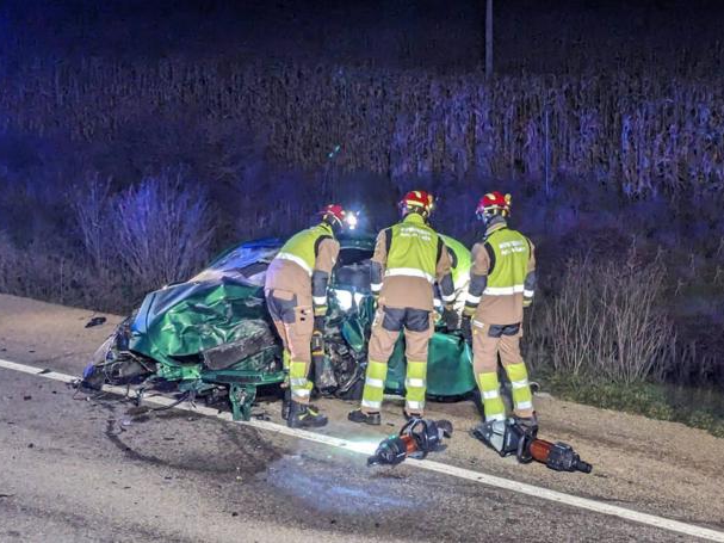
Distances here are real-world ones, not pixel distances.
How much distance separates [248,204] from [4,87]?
10.6 m

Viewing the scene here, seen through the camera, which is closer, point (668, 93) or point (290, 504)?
point (290, 504)

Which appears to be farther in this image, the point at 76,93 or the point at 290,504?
the point at 76,93

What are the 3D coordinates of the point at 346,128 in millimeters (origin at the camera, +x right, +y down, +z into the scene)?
(-308, -2844, 19576)

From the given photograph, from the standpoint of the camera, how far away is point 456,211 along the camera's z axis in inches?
602

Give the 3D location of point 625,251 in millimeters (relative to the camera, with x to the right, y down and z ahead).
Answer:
(3449, -265, 12918)

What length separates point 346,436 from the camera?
701 cm

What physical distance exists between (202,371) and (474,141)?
11.5 meters

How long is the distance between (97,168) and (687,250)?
1085 centimetres

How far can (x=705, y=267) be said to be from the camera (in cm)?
1300

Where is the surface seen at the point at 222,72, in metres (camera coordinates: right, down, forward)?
(-3.11, -4.44, 21.94)

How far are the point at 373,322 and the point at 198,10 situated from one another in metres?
33.7

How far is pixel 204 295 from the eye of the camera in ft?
25.6

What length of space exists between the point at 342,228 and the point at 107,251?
20.1 feet

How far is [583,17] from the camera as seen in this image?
33.0 metres

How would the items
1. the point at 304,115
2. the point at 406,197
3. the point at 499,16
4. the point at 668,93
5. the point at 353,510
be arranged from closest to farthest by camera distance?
the point at 353,510 → the point at 406,197 → the point at 668,93 → the point at 304,115 → the point at 499,16

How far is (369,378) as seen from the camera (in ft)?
24.0

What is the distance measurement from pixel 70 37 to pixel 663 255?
27411 mm

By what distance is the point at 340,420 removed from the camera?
7382 millimetres

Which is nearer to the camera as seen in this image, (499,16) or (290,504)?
(290,504)

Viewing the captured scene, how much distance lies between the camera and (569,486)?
20.1ft

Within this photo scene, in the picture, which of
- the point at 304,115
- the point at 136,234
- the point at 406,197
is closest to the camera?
the point at 406,197

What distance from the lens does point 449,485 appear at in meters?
6.12
